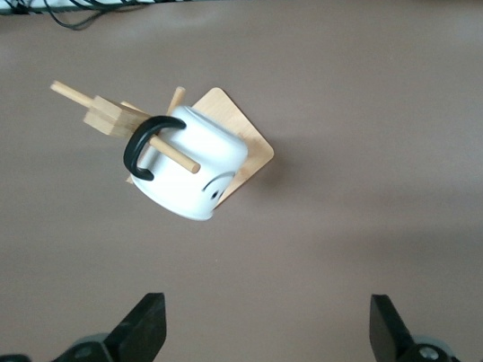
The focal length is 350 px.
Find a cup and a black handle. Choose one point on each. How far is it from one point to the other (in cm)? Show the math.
Cup: pixel (190, 195), depth: about 33.5 cm
Black handle: pixel (153, 124), depth: about 30.5 cm
Difference in the image plane: about 6.8 cm
Depth difference = 33.5 - 30.5 = 3.0 cm
Total distance = sqrt(difference in the image plane^2 + depth difference^2) = sqrt(6.8^2 + 3.0^2) = 7.4 cm
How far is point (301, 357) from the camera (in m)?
0.615
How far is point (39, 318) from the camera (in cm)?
64.0
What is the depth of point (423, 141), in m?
0.600
